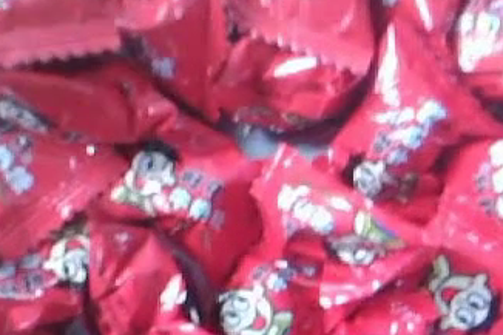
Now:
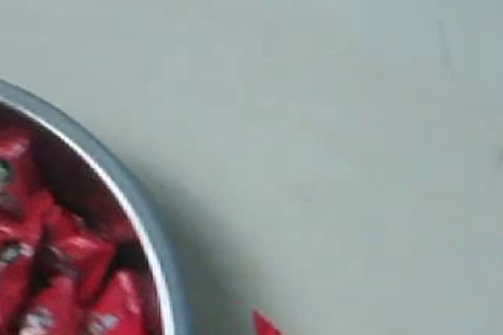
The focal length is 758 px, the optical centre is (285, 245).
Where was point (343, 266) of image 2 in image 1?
out of view
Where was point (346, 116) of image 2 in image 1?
out of view
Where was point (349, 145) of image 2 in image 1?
out of view
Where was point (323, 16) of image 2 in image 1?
out of view
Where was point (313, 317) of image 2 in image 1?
out of view
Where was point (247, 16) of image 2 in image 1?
out of view
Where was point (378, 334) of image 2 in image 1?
out of view
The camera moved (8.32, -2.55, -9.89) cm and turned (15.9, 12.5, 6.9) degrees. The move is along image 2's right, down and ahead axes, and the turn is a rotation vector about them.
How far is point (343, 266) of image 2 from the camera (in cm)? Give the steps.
Same point in image 1: out of view, so can't triangulate
Depth ≈ 29.3 cm
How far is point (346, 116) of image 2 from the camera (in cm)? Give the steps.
Same point in image 1: out of view, so can't triangulate
Depth ≈ 31.5 cm
